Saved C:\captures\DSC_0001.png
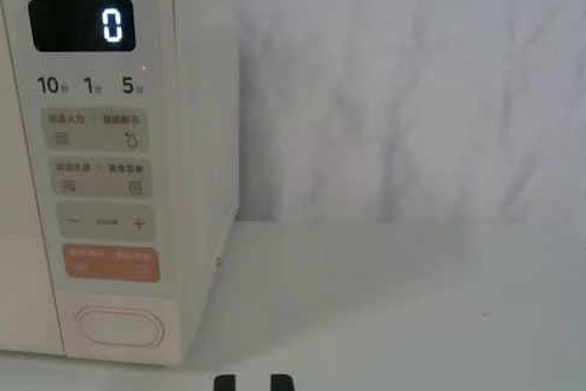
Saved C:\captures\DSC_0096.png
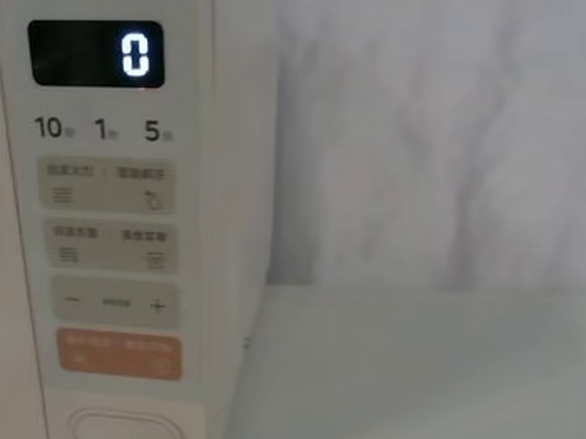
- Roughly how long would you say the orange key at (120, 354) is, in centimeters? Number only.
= 5.8
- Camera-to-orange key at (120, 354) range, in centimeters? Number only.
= 28.9
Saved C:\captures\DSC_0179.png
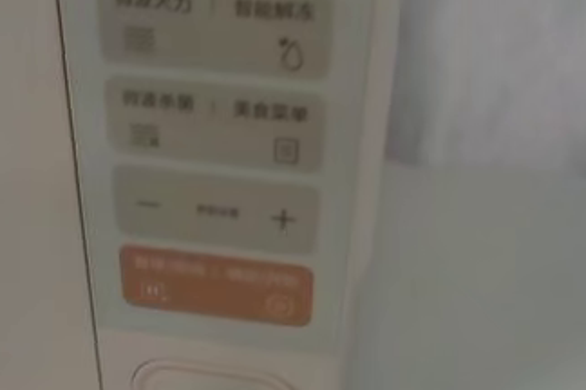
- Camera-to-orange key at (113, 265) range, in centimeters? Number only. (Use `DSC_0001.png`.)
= 29.1
